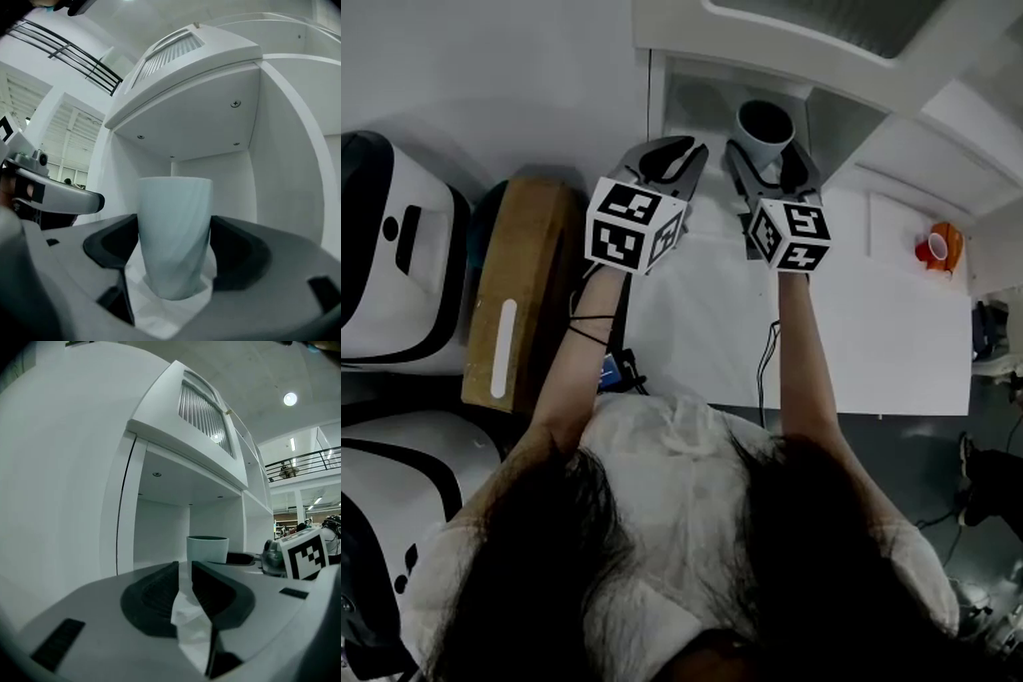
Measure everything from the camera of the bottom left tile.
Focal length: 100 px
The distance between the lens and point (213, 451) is 152 mm.
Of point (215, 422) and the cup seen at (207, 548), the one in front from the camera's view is the cup seen at (207, 548).
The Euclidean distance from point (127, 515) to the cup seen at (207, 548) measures 125 mm.
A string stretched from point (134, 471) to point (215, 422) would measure 249 mm.
